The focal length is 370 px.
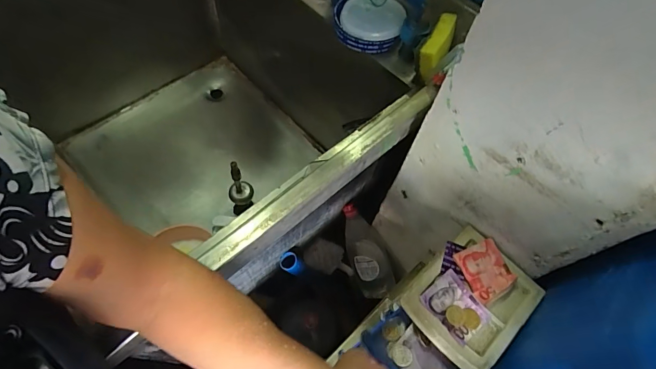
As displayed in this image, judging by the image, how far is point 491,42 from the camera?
0.365 m

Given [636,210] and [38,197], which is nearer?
[38,197]

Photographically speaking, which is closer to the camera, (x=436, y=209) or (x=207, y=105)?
(x=436, y=209)

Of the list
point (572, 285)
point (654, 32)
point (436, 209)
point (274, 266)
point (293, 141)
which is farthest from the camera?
point (293, 141)

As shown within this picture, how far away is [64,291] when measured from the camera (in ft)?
0.812

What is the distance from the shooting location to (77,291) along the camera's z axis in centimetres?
25.3

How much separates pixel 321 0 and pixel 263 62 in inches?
14.64

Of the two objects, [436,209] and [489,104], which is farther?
[436,209]

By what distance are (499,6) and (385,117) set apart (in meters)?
0.223

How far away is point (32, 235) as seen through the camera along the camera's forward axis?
213 millimetres

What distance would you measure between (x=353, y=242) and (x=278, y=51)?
503mm

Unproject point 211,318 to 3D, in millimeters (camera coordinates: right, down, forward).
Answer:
(-105, 120, 333)

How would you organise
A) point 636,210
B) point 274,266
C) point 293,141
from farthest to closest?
1. point 293,141
2. point 274,266
3. point 636,210

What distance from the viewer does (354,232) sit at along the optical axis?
0.840 meters

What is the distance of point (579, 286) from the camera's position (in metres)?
0.469

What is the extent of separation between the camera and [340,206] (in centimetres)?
79.4

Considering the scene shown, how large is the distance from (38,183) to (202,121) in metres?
0.848

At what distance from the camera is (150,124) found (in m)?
1.019

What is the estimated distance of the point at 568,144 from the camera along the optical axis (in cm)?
36.8

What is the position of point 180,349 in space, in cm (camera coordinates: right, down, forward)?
(-13.4, 14.9, 33.8)

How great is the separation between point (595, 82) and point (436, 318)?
1.070 ft

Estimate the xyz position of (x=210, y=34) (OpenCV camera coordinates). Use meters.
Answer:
(-0.323, -0.411, 1.026)

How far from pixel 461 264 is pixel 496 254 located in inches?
2.31
